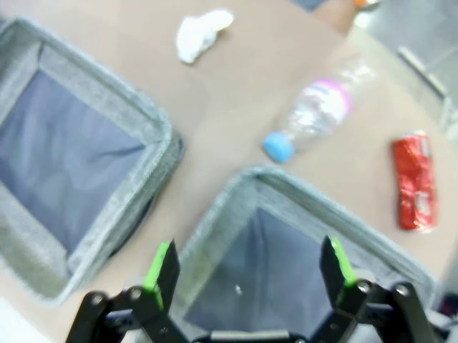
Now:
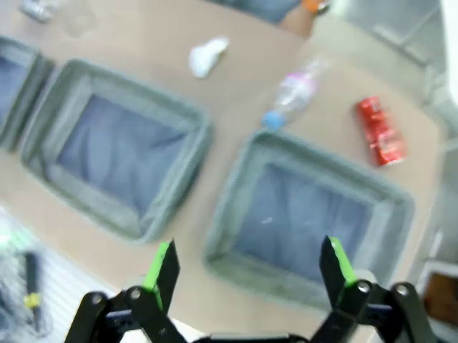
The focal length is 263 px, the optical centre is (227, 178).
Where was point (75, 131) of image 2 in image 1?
[10, 117]
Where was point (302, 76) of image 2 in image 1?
[339, 85]
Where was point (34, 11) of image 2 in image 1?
out of view
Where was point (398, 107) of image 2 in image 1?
[442, 151]
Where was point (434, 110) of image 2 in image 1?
hidden
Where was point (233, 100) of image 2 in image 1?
[226, 104]
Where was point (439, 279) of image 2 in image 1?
hidden
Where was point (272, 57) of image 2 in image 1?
[294, 51]
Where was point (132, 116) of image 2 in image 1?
[77, 107]
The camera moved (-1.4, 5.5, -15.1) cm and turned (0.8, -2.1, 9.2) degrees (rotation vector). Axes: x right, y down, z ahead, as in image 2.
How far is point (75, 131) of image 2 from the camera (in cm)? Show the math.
In image 1: (10, 117)
Lens distortion: too large to triangulate
Estimated depth ~ 42.5 cm
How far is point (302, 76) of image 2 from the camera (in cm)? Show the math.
In image 1: (339, 85)
Lens distortion: too large to triangulate
Estimated depth ~ 40.1 cm
